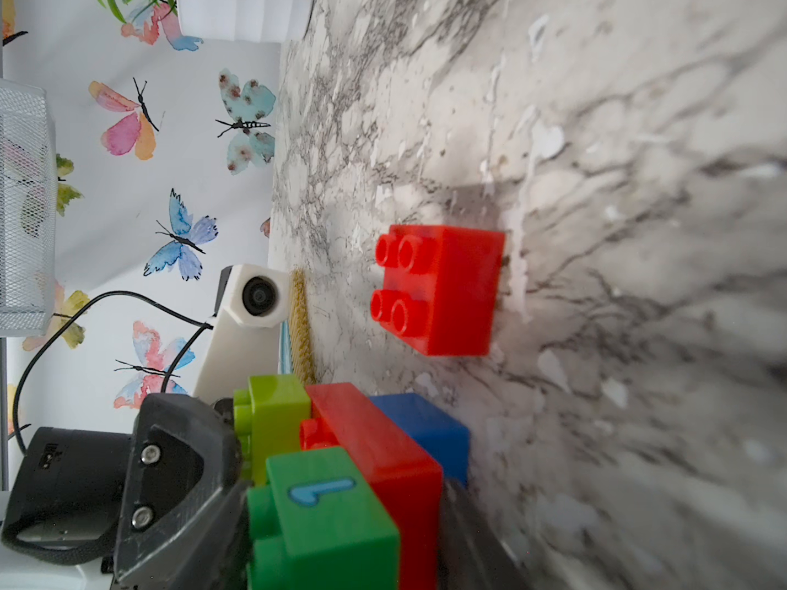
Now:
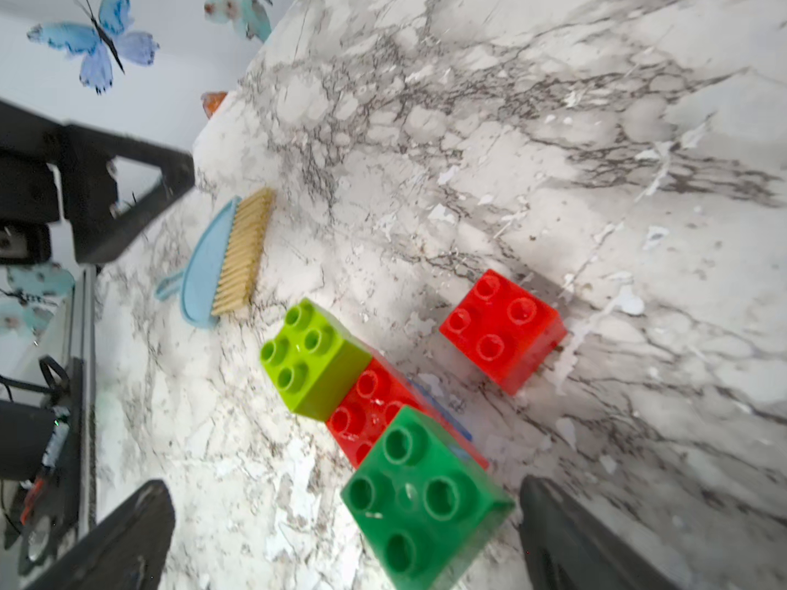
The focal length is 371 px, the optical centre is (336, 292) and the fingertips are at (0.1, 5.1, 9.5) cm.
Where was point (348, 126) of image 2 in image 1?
[318, 175]
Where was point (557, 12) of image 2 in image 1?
out of view
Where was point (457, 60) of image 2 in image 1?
[351, 47]
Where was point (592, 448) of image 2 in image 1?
[588, 378]
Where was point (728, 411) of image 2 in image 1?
[739, 197]
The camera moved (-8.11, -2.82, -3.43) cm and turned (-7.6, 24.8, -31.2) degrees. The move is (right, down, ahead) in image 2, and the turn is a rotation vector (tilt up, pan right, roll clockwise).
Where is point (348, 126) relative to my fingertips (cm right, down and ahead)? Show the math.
In image 1: (318, 175)
Lens distortion: small
Corrected for the turn = (318, 175) rotated by (7.6, -24.8, 31.2) degrees = (237, 70)
Shift in x = 237 - 348 = -111 px
Pixels from centre = 237 - 336 = -99 px
Depth = (focal length * move right - pixels from centre * move ahead) / shift = (371 * (-8.11) - (-99) * (-3.43)) / (-111) = (-3008.81 - 339.57) / (-111) = -3348.38 / (-111) = 30.2 cm
Right of the camera ~ 0.9 cm
Down from the camera ~ -12.6 cm
Offset = (right, down, depth) - fingertips = (0.9, -12.6, 30.2) - (0.1, 5.1, 9.5) = (0.8, -17.7, 20.7) cm
Between the fingers? no
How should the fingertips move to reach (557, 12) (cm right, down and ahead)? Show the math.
In image 1: out of view, so can't triangulate
Estimated depth ~ 20.8 cm
Right of the camera ~ 12.4 cm
Down from the camera ~ -14.7 cm
Offset = (right, down, depth) - fingertips = (12.4, -14.7, 20.8) - (0.1, 5.1, 9.5) = (12.3, -19.8, 11.3) cm
Between the fingers? no
